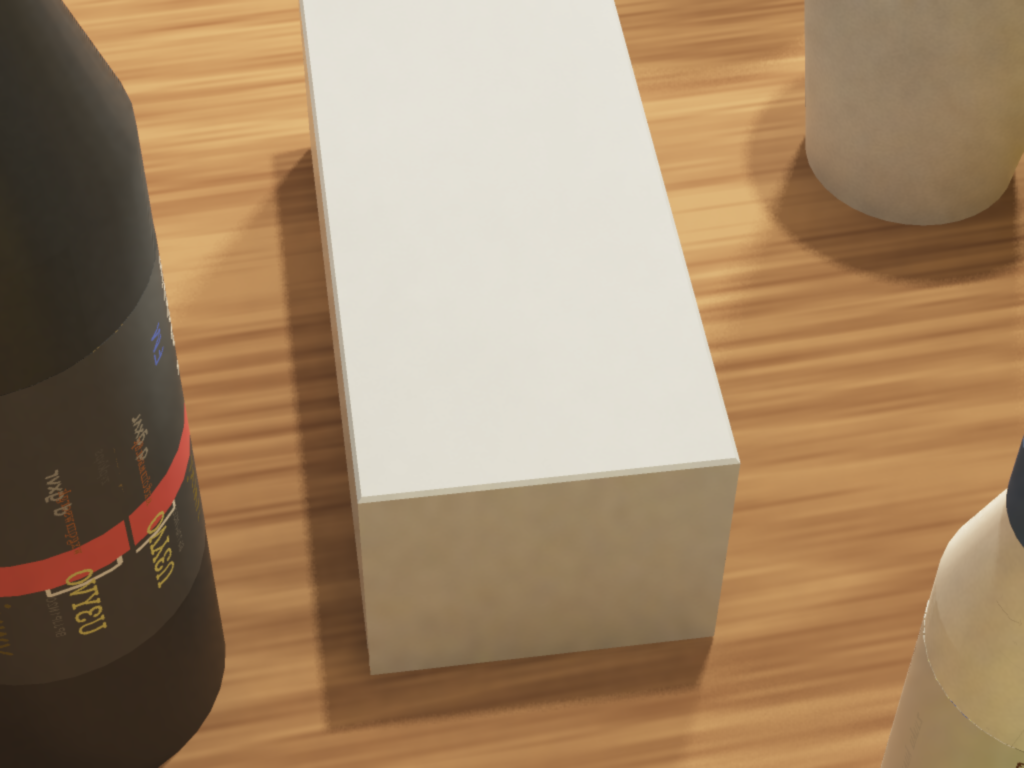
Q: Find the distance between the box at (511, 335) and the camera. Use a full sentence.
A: The camera is separated from the box at (511, 335) by 0.387 meters.
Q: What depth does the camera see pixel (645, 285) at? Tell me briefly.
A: The depth at pixel (645, 285) is 0.396 meters.
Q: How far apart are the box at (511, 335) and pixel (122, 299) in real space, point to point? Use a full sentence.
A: As the crow flies, the box at (511, 335) to pixel (122, 299) is 0.099 meters.
